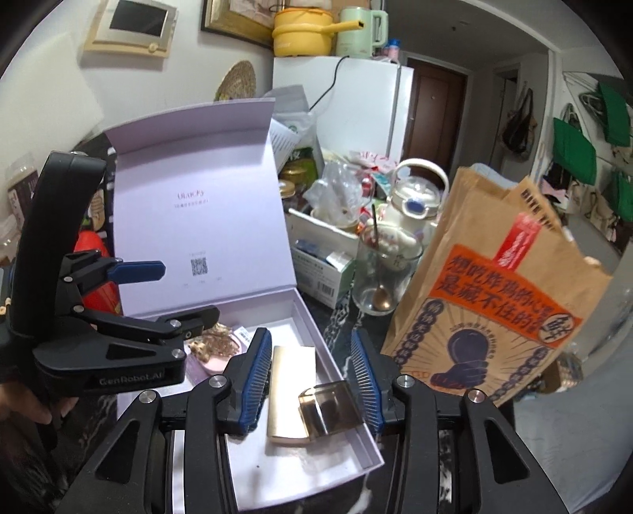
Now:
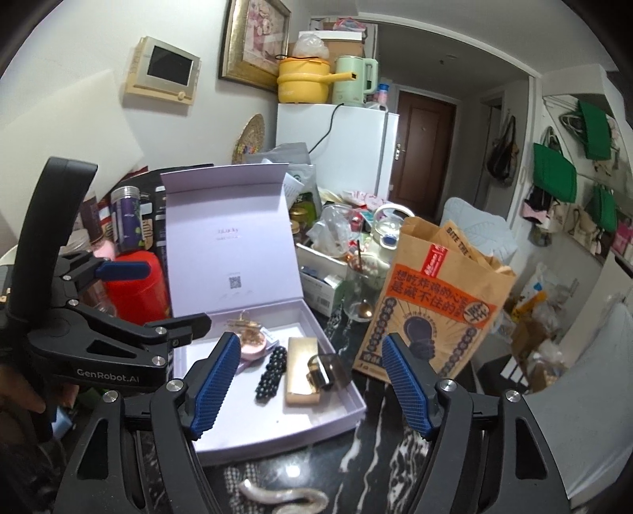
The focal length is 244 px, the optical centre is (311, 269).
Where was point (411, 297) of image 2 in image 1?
[469, 301]
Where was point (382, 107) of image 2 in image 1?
[393, 62]
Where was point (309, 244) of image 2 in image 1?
[308, 210]
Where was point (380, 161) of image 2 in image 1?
[393, 120]
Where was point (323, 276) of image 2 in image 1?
[325, 254]
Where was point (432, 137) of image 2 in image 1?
[441, 107]
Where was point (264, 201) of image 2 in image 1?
[243, 153]
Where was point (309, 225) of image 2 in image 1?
[308, 186]
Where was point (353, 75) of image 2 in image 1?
[360, 24]
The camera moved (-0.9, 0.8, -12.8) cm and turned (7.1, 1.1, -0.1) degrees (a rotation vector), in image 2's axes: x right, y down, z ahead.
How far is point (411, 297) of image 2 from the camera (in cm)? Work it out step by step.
Same point in image 1: (469, 301)
Lens distortion: too large to triangulate
Estimated depth ≈ 27.1 cm
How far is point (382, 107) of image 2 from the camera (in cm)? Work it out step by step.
Same point in image 1: (393, 62)
Lens distortion: too large to triangulate
Estimated depth ≈ 85.9 cm
